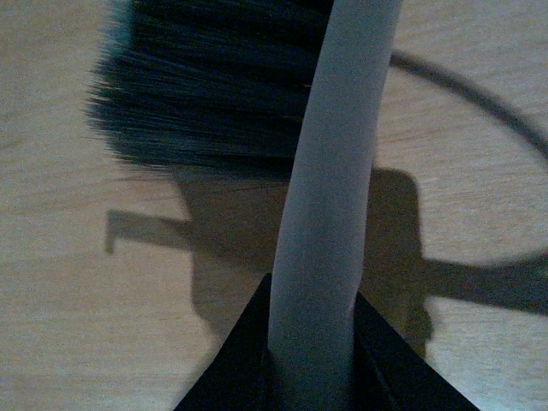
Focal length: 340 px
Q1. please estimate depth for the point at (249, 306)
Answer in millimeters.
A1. 87 millimeters

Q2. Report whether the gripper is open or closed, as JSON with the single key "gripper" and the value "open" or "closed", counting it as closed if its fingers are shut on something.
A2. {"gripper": "closed"}

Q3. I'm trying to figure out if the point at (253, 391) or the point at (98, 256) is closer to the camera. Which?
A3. The point at (253, 391)

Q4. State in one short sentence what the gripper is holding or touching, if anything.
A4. The gripper is holding a long, pale grey handle.

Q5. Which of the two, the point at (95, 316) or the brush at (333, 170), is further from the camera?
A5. The point at (95, 316)

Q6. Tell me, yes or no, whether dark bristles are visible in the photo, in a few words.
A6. Yes, dark bristles are visible.

